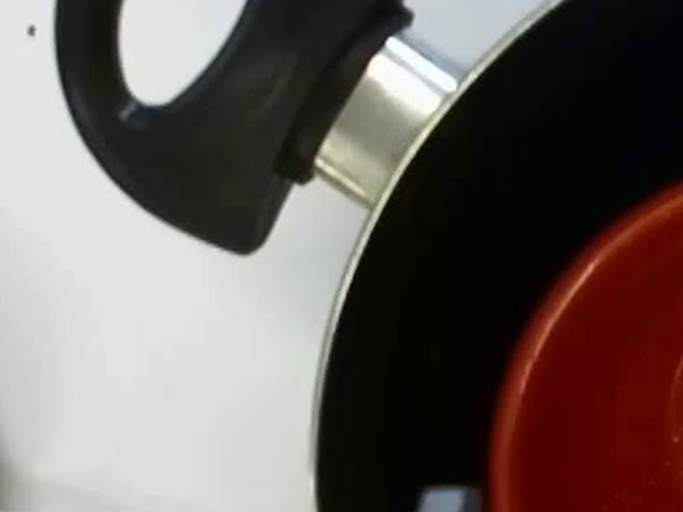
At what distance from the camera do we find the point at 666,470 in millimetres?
328

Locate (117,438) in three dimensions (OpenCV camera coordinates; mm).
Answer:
(-65, 55, 401)

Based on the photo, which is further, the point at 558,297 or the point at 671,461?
the point at 671,461

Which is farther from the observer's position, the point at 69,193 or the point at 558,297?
the point at 69,193

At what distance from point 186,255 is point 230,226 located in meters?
0.12

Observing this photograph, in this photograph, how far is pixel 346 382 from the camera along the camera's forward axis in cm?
26.0

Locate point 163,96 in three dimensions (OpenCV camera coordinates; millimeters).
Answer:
(-47, -43, 378)

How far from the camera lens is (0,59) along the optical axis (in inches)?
15.42

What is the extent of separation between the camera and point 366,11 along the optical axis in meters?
0.25

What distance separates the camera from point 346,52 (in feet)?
0.82

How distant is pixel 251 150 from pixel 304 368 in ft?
0.43

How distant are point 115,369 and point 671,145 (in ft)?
0.61

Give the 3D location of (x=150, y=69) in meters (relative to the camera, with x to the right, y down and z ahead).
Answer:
(-0.050, -0.050, 0.378)

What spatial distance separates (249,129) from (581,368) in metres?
0.10

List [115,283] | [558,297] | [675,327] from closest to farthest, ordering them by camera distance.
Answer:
[558,297]
[675,327]
[115,283]

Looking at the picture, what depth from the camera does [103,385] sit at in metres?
0.40

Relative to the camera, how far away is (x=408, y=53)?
0.25m

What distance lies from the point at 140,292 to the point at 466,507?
25.3 centimetres

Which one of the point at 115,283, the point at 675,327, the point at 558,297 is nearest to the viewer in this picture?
the point at 558,297

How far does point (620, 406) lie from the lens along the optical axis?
31.6cm

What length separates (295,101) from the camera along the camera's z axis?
0.25 meters
